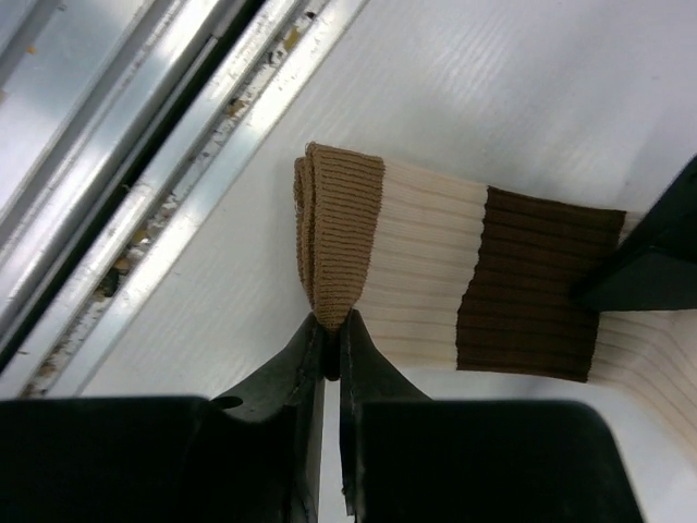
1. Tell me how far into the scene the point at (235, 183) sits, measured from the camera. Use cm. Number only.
16.6
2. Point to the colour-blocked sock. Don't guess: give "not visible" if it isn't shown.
(436, 262)
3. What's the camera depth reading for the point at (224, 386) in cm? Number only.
17.9
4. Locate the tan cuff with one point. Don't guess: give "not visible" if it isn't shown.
(340, 234)
